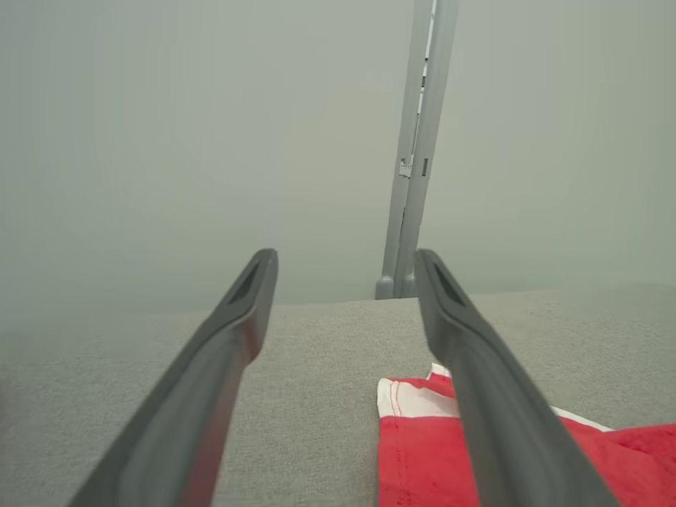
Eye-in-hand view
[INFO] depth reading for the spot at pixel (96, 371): 31.1 centimeters
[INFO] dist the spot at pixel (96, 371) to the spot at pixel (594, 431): 42.3 centimeters
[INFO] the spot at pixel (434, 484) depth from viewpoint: 21.4 centimeters
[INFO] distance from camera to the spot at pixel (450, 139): 66.1 centimeters
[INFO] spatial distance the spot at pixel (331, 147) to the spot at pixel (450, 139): 23.4 centimeters
